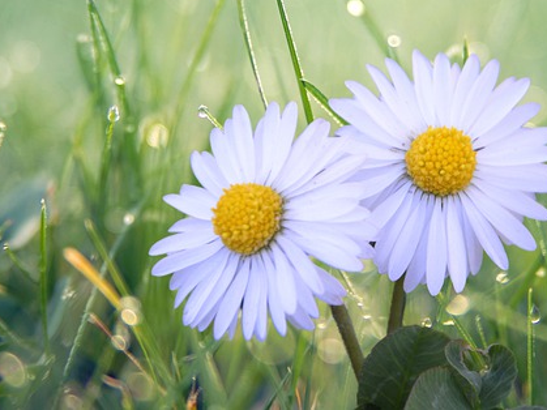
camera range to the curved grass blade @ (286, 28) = 14.1 cm.
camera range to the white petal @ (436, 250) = 12.4 cm.
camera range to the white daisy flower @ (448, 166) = 12.5 cm.
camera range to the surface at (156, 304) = 15.1 cm.
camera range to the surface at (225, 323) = 12.0 cm.
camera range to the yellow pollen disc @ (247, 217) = 12.2 cm.
